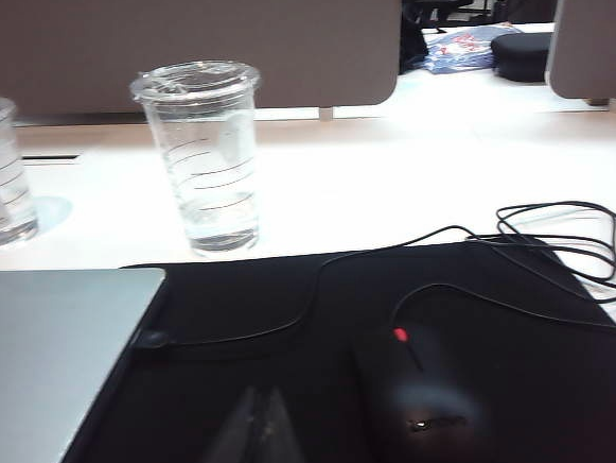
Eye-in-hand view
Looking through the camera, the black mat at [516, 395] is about 270 millimetres away.
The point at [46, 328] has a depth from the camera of 313 millimetres.
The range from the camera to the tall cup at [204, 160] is 362 millimetres.
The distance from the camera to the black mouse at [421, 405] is 232 millimetres.
